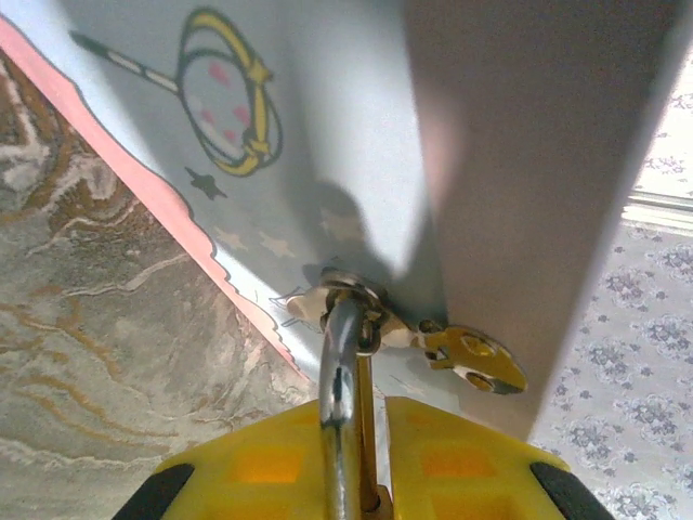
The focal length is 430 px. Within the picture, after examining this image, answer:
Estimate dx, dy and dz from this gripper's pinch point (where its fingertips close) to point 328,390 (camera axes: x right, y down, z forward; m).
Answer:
(-0.005, -0.016, -0.030)

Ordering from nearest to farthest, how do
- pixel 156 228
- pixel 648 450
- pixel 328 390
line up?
pixel 328 390 < pixel 156 228 < pixel 648 450

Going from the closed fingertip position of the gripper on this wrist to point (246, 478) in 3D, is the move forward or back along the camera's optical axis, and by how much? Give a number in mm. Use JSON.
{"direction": "back", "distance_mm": 28}

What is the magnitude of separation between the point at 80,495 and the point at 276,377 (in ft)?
0.203

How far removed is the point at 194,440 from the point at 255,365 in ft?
0.083

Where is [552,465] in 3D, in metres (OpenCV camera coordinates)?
(0.029, 0.030, 0.061)

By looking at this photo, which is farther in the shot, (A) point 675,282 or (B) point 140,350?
(A) point 675,282

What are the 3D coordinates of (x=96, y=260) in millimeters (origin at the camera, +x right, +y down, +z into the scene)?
(-45, 0, 75)

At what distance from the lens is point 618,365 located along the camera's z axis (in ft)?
1.931

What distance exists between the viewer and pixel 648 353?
584 mm

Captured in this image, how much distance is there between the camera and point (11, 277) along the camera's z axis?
0.064 metres

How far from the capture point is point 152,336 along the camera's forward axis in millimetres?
89

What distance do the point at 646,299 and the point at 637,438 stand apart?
0.642 ft

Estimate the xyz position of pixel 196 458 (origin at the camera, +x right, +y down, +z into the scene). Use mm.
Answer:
(-24, 30, 64)

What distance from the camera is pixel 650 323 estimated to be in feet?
1.965

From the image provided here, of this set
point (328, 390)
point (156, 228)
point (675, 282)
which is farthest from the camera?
point (675, 282)

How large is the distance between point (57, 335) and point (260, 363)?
0.062m

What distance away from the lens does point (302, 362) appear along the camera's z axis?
132 millimetres

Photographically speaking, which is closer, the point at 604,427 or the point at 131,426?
the point at 131,426

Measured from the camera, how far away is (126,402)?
0.088 m

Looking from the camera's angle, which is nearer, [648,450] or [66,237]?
[66,237]

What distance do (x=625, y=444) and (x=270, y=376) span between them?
60.0 cm

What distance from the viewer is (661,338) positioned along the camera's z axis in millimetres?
587

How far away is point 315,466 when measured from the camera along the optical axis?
6.2 centimetres

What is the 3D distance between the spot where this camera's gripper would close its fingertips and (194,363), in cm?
4.2

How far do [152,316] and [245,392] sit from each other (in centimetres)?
4.6

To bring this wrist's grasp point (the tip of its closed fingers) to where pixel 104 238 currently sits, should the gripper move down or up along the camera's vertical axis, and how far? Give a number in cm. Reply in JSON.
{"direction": "up", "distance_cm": 3.9}
